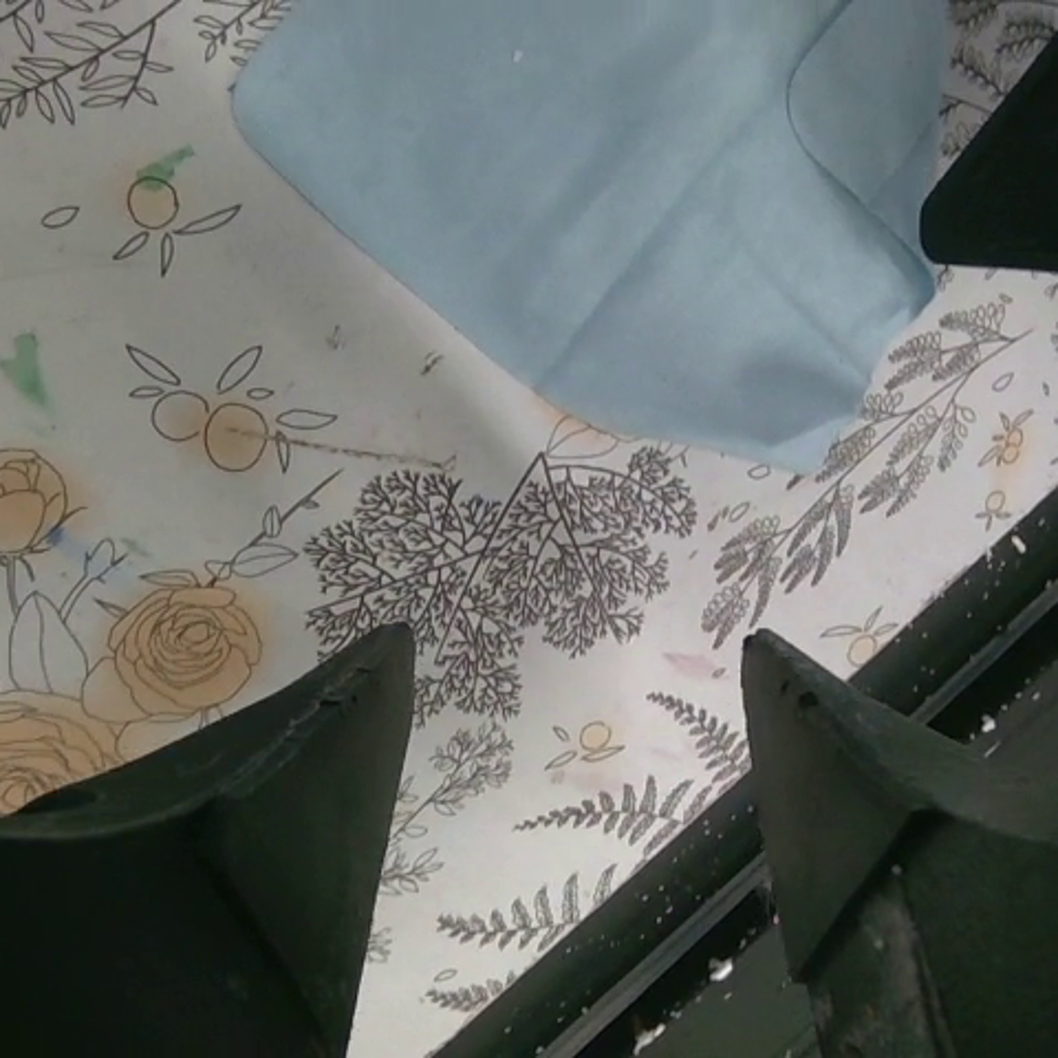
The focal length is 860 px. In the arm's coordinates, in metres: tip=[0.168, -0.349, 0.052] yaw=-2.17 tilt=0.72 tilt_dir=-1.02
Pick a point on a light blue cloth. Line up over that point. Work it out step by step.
Light blue cloth: at (653, 199)
Where the gripper would land: (514, 589)
Gap right in the image ≈ 0.028 m
Gap up in the image ≈ 0.081 m
Image right, in the arm's axes = (cos(yaw), sin(yaw)) = (cos(-2.17), sin(-2.17)) = (-0.564, -0.826)
Image up, in the arm's axes = (-sin(yaw), cos(yaw)) = (0.826, -0.564)
Move = gap right * image right + gap up * image up = 0.028 * (-0.564, -0.826) + 0.081 * (0.826, -0.564) = (0.051, -0.069) m
Goal = tip + move = (0.168, -0.349) + (0.051, -0.069) = (0.219, -0.418) m
Distance to move = sqrt(0.051^2 + (-0.069)^2) = 0.086 m
Lined up before the move (within 0.02 m)? 0.086 >= 0.02, so no
